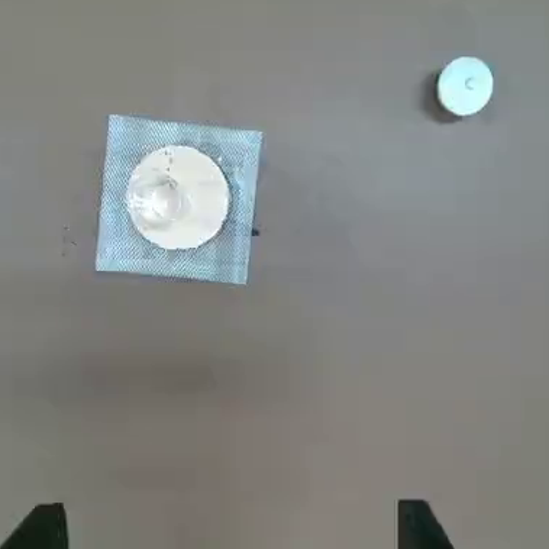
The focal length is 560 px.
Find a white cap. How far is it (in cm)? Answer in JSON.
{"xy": [467, 84], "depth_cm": 52.2}
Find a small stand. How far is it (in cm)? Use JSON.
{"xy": [175, 197], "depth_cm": 45.4}
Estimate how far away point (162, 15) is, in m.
0.55
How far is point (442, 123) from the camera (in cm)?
56.5
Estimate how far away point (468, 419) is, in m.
0.61
